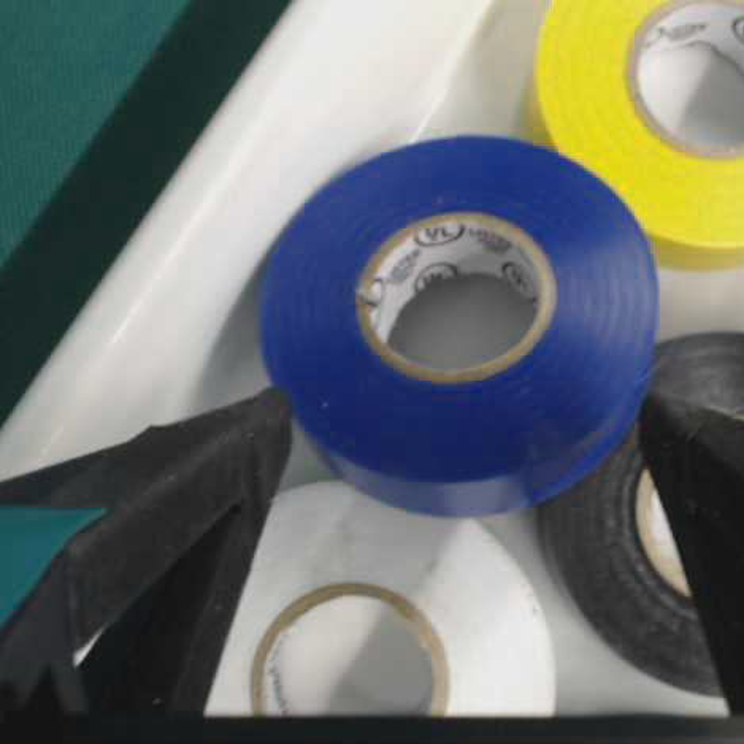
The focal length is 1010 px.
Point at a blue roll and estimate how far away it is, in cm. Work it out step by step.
Location: (490, 437)
Endpoints: (262, 327), (655, 327)
Span in the image = 655 − 262 = 393 px
Physical span ≈ 7.0 cm
Depth = focal length × physical span ÷ span in the image = 1010 × 7.0 ÷ 393 = 18.0 cm
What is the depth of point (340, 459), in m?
0.174
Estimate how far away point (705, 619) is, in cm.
13.9
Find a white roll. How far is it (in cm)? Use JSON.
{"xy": [378, 609], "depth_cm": 20.7}
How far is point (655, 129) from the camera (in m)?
0.202
